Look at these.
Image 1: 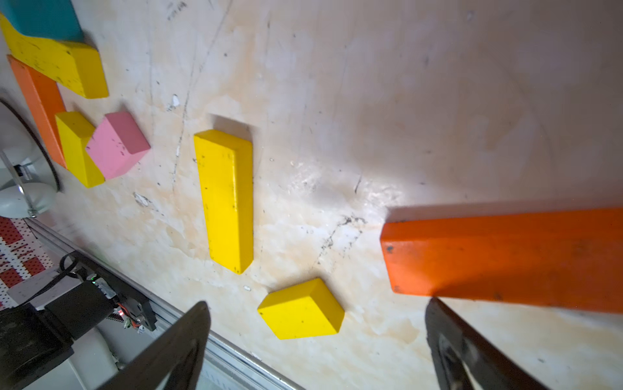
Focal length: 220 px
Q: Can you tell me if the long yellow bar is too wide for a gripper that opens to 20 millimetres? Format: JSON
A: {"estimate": true}
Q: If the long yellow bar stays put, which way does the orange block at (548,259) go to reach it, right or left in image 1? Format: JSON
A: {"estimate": "left"}
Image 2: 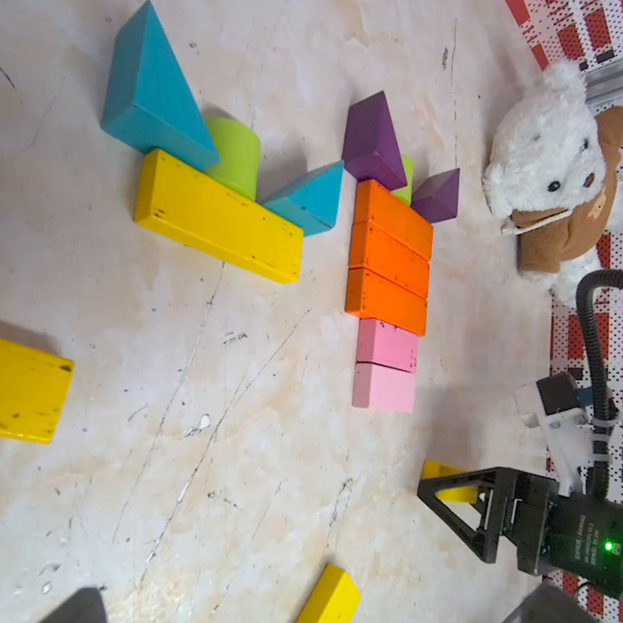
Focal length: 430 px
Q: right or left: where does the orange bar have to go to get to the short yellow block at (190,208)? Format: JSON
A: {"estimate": "left"}
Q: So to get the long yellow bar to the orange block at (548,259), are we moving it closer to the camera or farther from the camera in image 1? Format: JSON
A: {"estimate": "closer"}
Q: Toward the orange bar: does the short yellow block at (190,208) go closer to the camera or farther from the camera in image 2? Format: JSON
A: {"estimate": "farther"}
